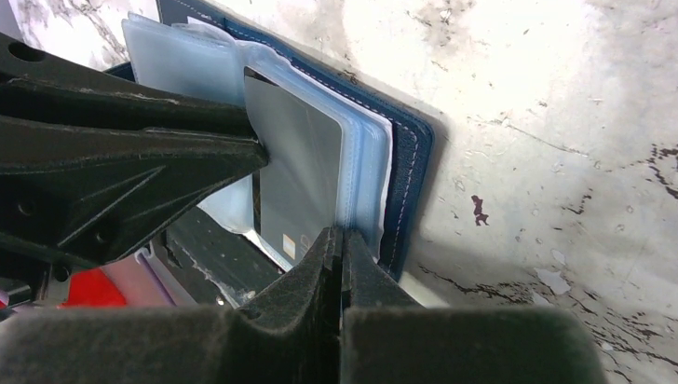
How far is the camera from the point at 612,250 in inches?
3.53

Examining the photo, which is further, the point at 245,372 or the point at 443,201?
the point at 443,201

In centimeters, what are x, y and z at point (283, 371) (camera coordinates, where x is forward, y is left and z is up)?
(5.1, 0.7, -2.2)

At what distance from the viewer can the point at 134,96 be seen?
0.146 metres

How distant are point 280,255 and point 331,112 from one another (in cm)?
8.9

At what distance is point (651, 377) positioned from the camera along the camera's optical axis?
0.309ft

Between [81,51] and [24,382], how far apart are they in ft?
1.253

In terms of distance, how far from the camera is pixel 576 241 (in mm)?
95

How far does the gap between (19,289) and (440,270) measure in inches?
6.00

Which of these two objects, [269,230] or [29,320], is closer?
[29,320]

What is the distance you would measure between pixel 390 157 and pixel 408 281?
5.1 cm

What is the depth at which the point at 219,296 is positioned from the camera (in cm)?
30.8

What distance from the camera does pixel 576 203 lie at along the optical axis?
92 mm

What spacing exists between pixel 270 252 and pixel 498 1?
0.491 feet

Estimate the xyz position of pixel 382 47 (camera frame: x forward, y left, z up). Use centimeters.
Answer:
(11.6, -1.3, 4.2)

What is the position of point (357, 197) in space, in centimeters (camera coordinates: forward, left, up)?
(13.6, -0.6, -0.2)

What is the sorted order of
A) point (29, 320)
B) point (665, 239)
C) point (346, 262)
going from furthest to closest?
point (346, 262) → point (665, 239) → point (29, 320)

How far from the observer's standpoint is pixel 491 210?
11.0cm

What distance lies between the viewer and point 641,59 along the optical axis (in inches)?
2.86

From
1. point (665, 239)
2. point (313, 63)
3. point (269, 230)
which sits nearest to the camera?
point (665, 239)

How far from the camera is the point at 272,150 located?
16.1 centimetres

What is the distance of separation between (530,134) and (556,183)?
0.013 m
